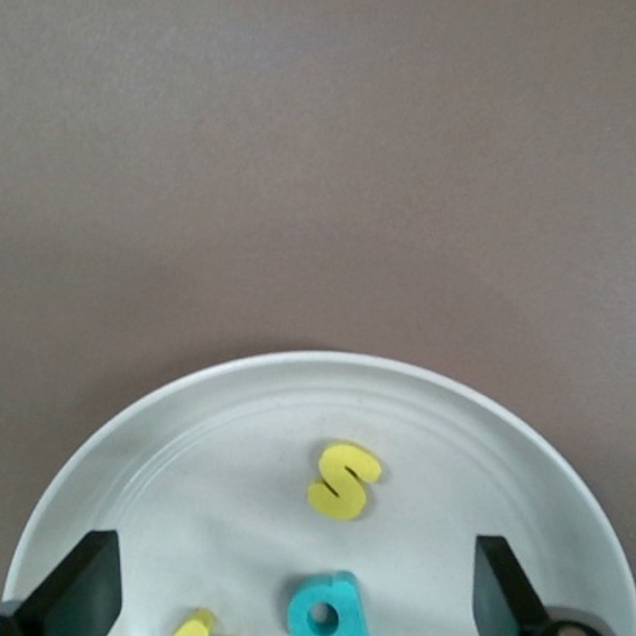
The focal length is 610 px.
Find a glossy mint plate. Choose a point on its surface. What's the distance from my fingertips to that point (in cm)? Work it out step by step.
Where the fingertips would meet: at (302, 549), depth ≈ 16.4 cm
Glossy mint plate: at (201, 471), depth ≈ 19.9 cm
Forward = object depth - fingertip depth = 19.9 - 16.4 = 3.5 cm
Right of the fingertips ≈ -3.6 cm
Down from the fingertips ≈ -1.3 cm
Total distance = sqrt(forward^2 + right^2 + down^2) = sqrt(3.5^2 + (-3.6)^2 + (-1.3)^2) = 5.2 cm
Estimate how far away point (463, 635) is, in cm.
20.2
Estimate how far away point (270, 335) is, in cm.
20.1
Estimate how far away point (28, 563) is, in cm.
18.8
